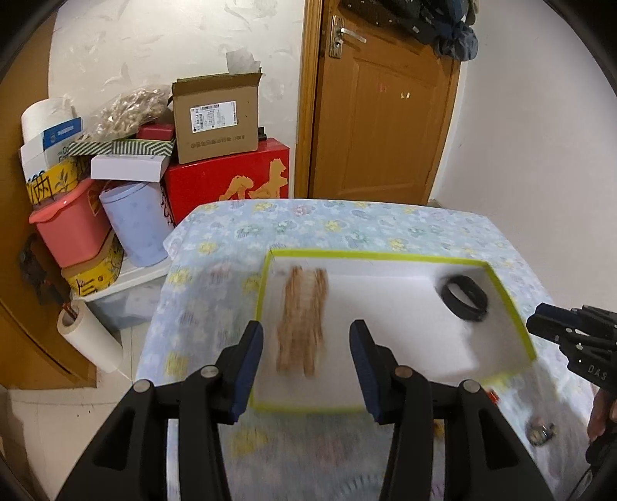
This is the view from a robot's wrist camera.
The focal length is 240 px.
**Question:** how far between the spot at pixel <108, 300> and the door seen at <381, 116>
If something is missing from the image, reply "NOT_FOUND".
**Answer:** Close to 127.8 cm.

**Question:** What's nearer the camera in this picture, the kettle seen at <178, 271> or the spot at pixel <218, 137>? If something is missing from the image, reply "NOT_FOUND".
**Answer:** NOT_FOUND

